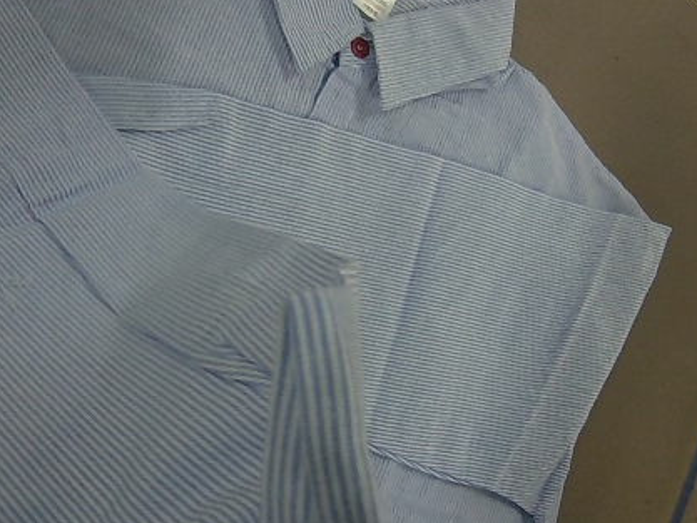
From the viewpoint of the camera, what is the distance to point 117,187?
0.372 metres

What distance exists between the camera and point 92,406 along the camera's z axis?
0.290 m

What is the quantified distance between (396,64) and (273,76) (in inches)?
2.98

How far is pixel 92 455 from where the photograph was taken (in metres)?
0.277

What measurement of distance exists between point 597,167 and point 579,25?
9.7 cm

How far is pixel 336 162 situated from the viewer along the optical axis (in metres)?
0.451

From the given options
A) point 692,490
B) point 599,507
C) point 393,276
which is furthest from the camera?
point 692,490

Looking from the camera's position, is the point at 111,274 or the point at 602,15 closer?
the point at 111,274

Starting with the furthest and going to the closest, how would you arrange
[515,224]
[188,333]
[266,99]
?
[515,224] → [266,99] → [188,333]

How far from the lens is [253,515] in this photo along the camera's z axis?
256mm

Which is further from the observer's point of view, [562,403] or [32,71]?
[562,403]

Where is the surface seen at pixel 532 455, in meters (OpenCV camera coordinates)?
(0.119, 0.126, 0.513)

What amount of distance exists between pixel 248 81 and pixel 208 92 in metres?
0.025

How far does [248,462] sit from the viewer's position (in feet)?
0.896

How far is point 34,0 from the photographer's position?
37.1cm

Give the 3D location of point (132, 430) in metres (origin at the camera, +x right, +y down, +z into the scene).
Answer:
(-0.079, 0.062, 0.283)

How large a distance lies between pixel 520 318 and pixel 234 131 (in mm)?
226

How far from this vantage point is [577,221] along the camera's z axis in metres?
0.535

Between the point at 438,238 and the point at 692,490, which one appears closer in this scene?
the point at 438,238

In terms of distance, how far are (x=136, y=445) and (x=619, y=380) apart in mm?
388

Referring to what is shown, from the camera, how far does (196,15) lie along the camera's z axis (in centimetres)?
40.9

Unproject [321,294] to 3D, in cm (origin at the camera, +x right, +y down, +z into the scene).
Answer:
(-0.6, 0.7, 17.3)

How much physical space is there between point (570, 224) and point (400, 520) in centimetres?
22.5
